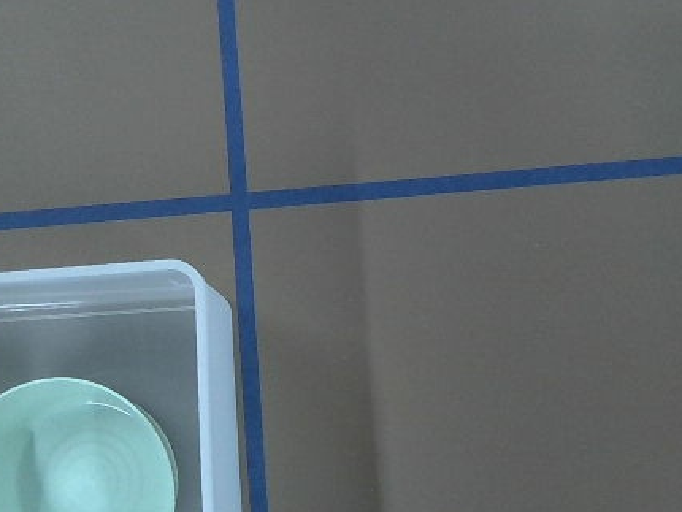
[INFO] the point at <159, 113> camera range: 0.432 metres
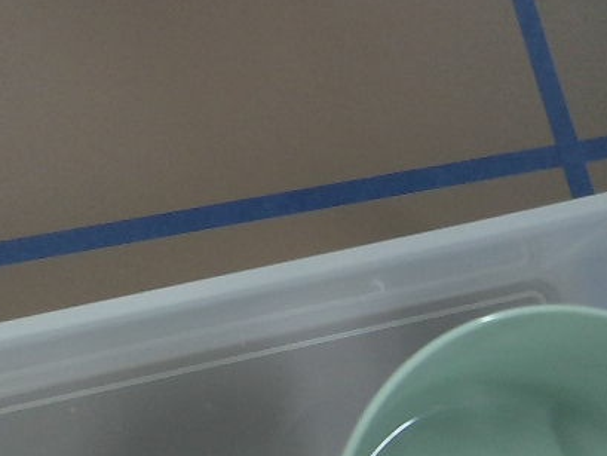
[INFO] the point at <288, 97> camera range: 0.298 metres
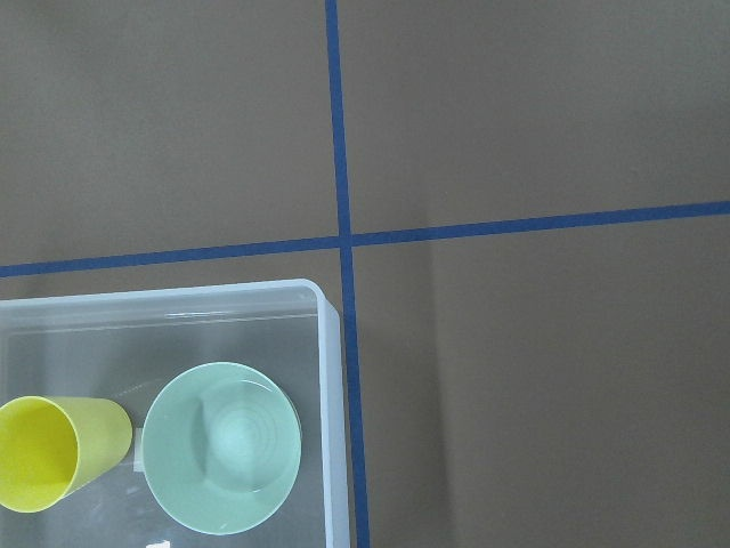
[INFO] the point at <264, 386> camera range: 0.426 metres
